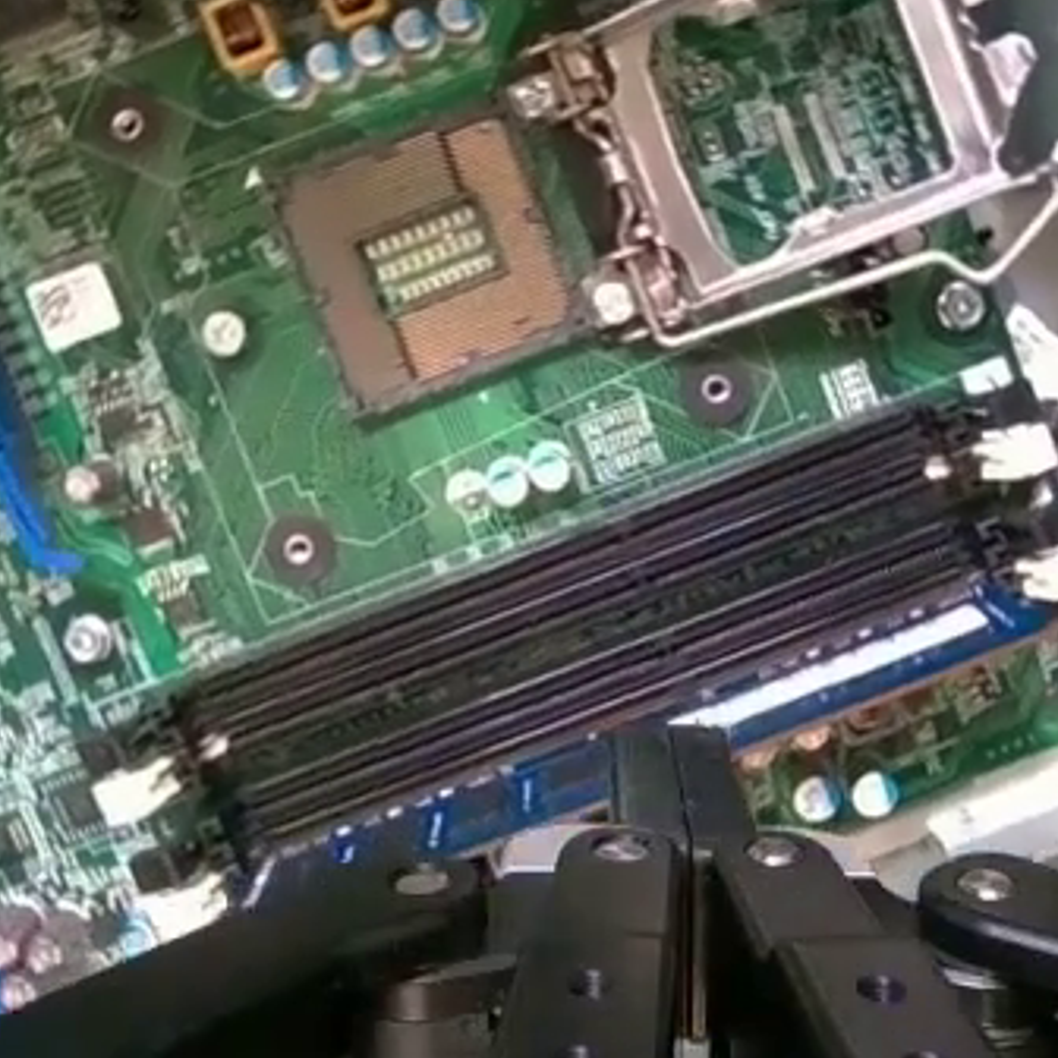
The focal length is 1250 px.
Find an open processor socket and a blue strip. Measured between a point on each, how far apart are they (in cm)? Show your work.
Open processor socket: pixel (420, 256), depth ≈ 20.4 cm
Blue strip: pixel (880, 669), depth ≈ 18.4 cm
Offset in the image plane ≈ 9.5 cm
Depth offset = 20.4 - 18.4 = 2.0 cm
Total distance = sqrt(offset in the image plane^2 + depth offset^2) = sqrt(9.5^2 + 2.0^2) = 9.7 cm
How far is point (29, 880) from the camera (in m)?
0.21
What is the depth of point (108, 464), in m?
0.20
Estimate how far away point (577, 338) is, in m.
0.21
